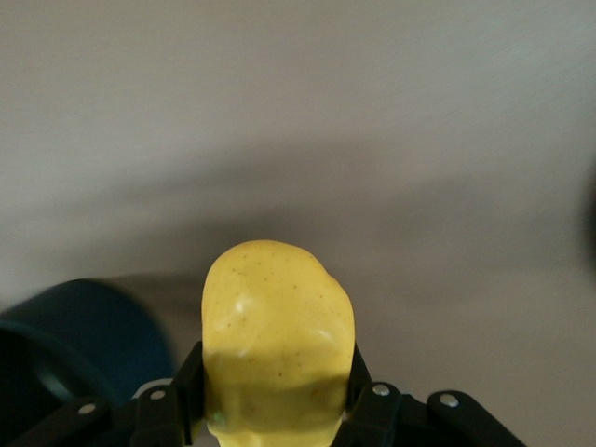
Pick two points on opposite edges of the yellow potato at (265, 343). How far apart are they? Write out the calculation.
Real size ≈ 5.1 cm
Opposite edges: (203, 343), (354, 343)
Apparent size = 354 − 203 = 151 px
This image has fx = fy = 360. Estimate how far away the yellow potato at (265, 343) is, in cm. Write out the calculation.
Distance from the camera = focal length × real size ÷ apparent size = 360 × 5.1 ÷ 151 = 12.2 cm
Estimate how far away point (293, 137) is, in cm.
24.8
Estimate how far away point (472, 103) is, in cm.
22.3
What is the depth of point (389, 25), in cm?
22.0
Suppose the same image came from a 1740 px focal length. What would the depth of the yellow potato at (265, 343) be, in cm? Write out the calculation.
Distance from the camera = focal length × real size ÷ apparent size = 1740 × 5.1 ÷ 151 = 58.8 cm
